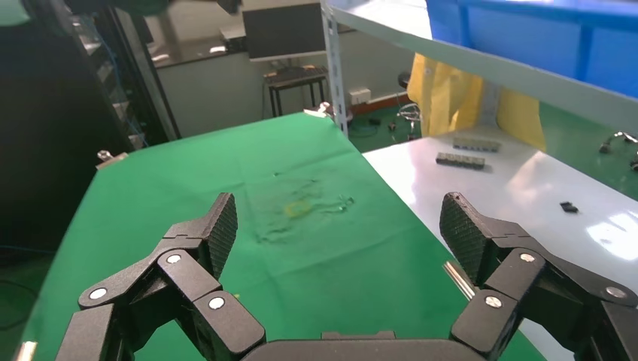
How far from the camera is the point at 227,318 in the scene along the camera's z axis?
0.254ft

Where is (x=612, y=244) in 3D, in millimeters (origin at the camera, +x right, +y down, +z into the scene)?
(532, 110, 595)

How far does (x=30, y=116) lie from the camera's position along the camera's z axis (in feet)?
4.900

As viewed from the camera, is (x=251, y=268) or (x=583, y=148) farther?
(x=583, y=148)

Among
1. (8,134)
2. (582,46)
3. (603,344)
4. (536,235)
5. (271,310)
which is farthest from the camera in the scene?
(8,134)

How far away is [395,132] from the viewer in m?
2.632

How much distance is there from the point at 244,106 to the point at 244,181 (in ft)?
6.606

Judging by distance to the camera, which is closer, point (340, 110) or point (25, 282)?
point (340, 110)

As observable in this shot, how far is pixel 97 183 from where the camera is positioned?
0.742 m

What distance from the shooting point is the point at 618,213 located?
65.2 centimetres

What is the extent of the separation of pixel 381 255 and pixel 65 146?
1.777 meters

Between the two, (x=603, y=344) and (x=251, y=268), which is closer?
(x=603, y=344)

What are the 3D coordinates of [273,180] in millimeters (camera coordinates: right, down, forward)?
(-98, -7, 674)

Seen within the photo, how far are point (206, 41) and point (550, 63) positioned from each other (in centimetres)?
246.8

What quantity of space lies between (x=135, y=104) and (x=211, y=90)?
519 millimetres

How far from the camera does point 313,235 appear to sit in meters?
0.534

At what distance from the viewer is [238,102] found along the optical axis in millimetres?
2529

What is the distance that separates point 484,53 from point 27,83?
73.15 inches

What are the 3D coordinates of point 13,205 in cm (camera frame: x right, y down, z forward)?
(-157.7, 11.0, 166.8)

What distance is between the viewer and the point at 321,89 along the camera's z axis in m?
2.534

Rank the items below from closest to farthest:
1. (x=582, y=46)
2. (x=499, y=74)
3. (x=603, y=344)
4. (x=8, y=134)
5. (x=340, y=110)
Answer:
(x=603, y=344)
(x=582, y=46)
(x=499, y=74)
(x=340, y=110)
(x=8, y=134)

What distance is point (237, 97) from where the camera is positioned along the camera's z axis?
98.59 inches

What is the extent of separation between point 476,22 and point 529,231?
48.9cm
